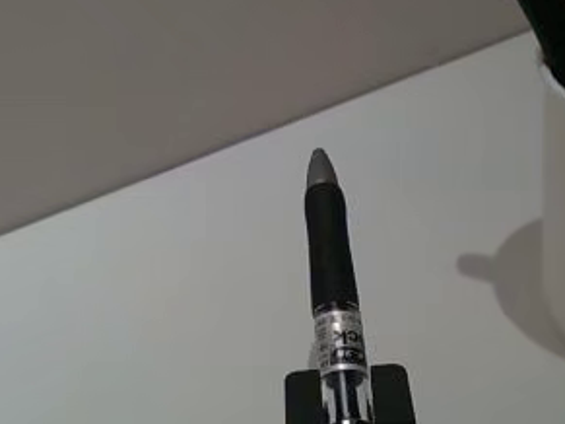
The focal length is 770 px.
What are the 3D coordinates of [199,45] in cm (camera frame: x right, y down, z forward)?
(-4.1, -8.2, 37.6)

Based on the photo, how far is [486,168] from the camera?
0.392 meters

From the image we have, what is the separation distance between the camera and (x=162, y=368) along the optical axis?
30.7cm

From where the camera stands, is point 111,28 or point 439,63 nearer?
point 111,28

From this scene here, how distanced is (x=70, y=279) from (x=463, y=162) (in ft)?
0.660

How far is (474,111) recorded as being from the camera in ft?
1.404

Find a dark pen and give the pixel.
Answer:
(332, 275)

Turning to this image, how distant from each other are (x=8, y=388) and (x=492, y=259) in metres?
0.207

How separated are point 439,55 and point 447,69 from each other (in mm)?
16

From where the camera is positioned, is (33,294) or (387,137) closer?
(33,294)

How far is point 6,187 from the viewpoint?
361 millimetres

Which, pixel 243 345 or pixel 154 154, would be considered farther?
pixel 154 154

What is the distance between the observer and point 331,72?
431mm

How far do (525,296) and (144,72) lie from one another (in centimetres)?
20.3

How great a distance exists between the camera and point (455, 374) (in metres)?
0.292

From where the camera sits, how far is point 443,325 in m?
0.313

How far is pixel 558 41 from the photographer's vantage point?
0.744 ft

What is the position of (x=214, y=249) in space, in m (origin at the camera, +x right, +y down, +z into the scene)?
(-0.031, 0.017, 0.359)
